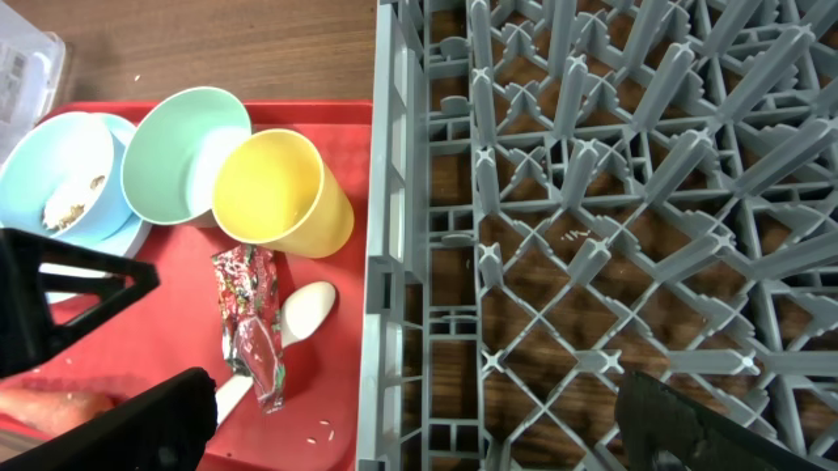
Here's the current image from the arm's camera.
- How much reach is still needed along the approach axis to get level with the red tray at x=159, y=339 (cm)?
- 20.6 cm
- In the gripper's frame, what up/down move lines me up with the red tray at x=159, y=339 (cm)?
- down 15.2 cm
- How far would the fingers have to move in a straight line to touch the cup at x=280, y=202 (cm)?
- 25.0 cm
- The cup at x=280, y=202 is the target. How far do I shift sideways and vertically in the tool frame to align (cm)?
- left 10.1 cm, then down 3.9 cm
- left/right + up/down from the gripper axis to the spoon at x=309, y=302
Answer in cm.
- left 7.9 cm, then down 10.6 cm
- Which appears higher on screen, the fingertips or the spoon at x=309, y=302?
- the spoon at x=309, y=302
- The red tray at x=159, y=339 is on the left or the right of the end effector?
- left
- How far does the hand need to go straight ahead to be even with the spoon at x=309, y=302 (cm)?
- 19.3 cm
